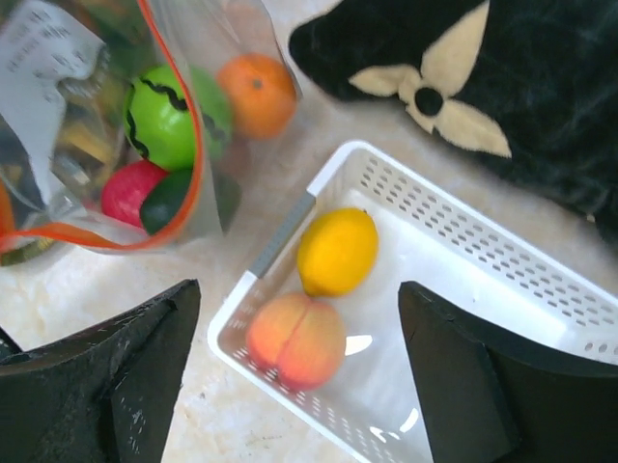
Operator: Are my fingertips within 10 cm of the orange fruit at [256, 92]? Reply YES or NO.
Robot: NO
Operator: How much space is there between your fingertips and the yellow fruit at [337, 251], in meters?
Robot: 0.170
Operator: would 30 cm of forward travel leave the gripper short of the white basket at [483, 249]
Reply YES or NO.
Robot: NO
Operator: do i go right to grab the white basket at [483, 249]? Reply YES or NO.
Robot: YES
